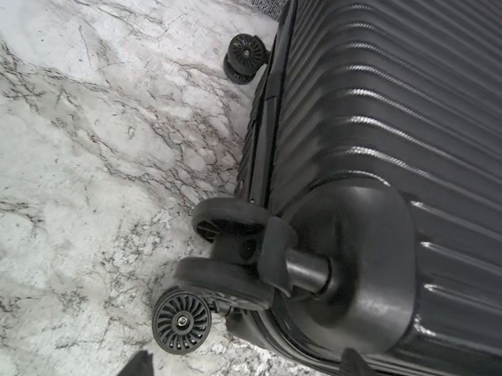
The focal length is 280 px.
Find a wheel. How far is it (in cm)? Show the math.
Location: (180, 318)
Endpoints: (153, 312), (208, 333)
Span in the image = sqrt((208 - 153)^2 + (333 - 312)^2) = 59 px
Physical span ≈ 5.5 cm
Distance from the camera = focal length * physical span / span in the image = 280 * 5.5 / 59 = 26.1 cm
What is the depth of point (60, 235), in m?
0.28
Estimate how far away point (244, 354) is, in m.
0.30
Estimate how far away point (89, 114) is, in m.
0.33
